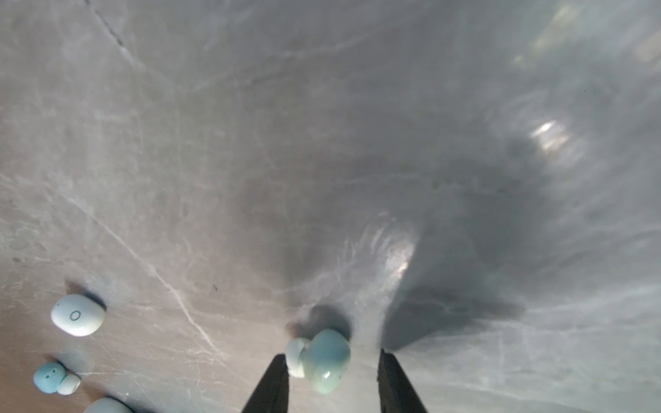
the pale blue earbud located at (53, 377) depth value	209 millimetres
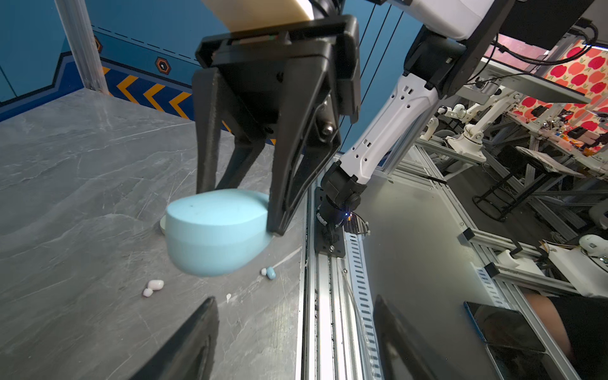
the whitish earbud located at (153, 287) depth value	324 millimetres
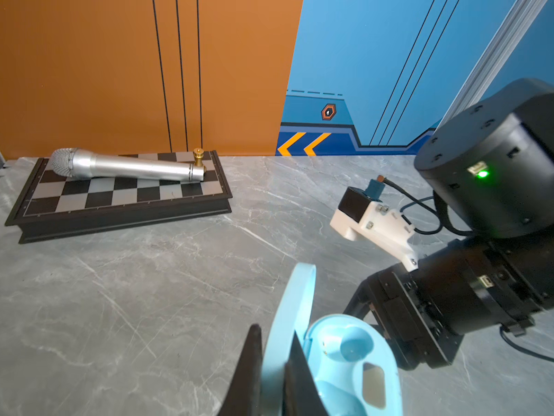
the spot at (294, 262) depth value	400 millimetres
